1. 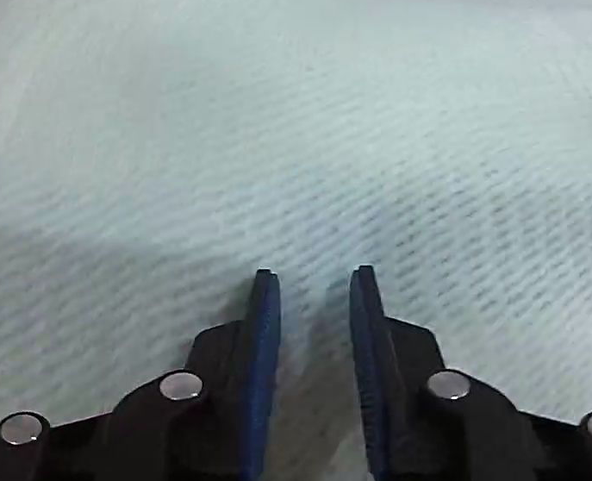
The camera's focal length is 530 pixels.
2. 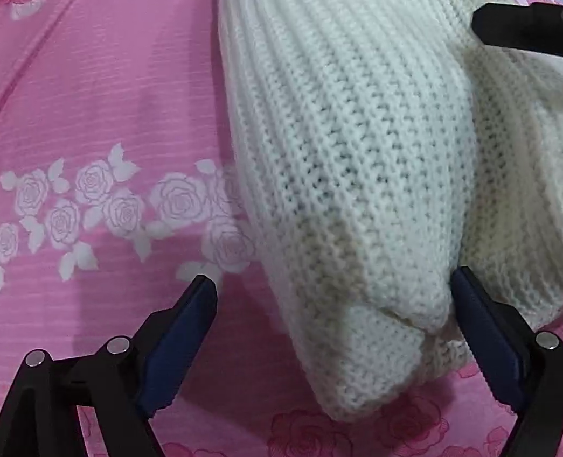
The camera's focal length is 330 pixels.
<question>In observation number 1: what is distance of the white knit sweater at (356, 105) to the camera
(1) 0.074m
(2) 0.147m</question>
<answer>(2)</answer>
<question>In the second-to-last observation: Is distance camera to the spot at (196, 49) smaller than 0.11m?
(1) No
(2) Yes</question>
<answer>(1)</answer>
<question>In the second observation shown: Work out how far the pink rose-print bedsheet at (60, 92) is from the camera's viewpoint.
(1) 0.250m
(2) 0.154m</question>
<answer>(2)</answer>
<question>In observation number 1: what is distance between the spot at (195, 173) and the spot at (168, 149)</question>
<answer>0.011m</answer>
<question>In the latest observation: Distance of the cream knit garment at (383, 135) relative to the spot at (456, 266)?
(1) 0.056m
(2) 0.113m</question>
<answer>(1)</answer>
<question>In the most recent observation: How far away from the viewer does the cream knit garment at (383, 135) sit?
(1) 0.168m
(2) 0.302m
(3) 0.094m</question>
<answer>(3)</answer>
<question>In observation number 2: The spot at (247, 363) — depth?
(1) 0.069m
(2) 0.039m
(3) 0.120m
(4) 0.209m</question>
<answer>(3)</answer>
